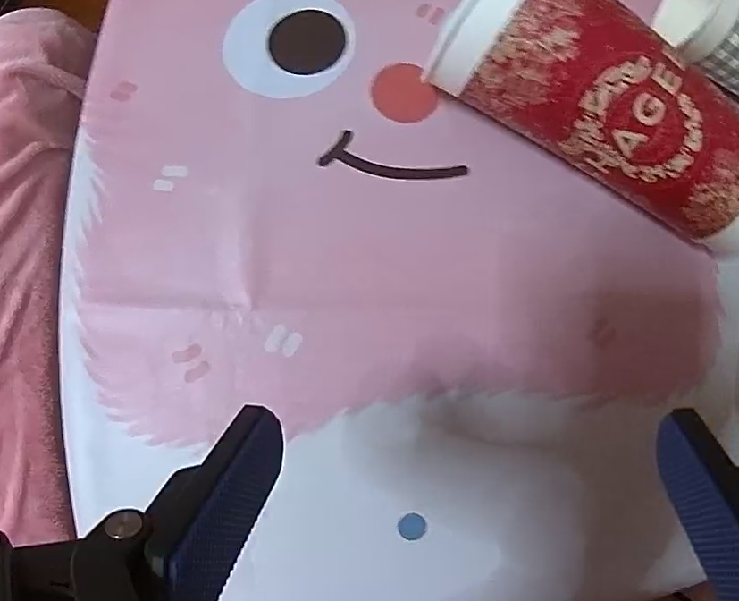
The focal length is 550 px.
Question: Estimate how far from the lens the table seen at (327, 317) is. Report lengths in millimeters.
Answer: About 249 millimetres from the camera.

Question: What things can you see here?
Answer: A red cup, a cartoon-face cover, pink fabric and gripper fingers

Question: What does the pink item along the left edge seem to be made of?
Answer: Soft, plush fabric

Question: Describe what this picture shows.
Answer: A gripper is held over a pink and white surface printed with a smiling cartoon face, with a red paper cup lying on its side at the upper right.

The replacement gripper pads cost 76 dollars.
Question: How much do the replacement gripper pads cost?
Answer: 76 dollars

